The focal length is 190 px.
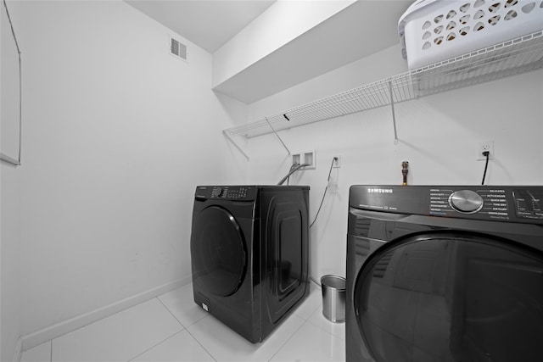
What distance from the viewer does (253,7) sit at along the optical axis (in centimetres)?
148

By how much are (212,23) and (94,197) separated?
1.63m

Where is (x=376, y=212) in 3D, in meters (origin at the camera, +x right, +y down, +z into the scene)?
(0.40, 0.12, 0.72)

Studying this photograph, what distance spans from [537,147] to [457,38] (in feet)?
2.25

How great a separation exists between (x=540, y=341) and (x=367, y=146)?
1171mm

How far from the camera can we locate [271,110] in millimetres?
2094

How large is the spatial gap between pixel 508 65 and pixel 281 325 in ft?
6.25

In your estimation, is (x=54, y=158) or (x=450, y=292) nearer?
(x=450, y=292)

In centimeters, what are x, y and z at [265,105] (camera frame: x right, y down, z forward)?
(-7, -86, 216)

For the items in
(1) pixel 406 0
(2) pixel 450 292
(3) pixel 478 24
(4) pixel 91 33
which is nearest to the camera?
(2) pixel 450 292

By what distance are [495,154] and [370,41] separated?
1017 millimetres

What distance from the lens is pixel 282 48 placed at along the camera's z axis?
1.40m

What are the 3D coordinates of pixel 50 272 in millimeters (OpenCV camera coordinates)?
(-1289, 534, 1109)

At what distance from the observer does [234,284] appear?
1.06 m

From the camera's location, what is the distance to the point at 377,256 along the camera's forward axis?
0.69 metres

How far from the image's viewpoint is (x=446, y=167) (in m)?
1.15

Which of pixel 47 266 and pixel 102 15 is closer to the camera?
pixel 47 266

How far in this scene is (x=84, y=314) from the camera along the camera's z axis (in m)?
1.21

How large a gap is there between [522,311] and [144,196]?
1.92 metres

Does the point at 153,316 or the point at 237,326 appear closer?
the point at 237,326

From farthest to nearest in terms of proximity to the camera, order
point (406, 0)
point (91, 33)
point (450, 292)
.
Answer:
1. point (91, 33)
2. point (406, 0)
3. point (450, 292)

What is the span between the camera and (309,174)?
172cm

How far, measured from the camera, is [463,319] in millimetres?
542
